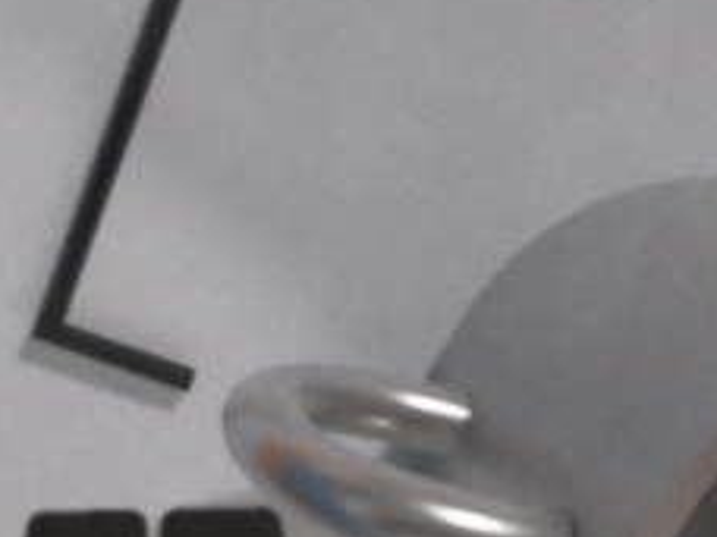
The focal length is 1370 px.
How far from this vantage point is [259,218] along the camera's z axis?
0.21m

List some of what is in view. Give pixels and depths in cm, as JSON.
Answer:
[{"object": "hex key", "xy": [111, 168], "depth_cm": 20.5}]

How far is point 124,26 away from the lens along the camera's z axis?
20.5 cm

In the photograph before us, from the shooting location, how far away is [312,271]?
21.7cm

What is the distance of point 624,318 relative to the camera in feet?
0.57

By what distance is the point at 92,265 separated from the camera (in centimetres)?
21.1

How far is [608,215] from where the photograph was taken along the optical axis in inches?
8.32
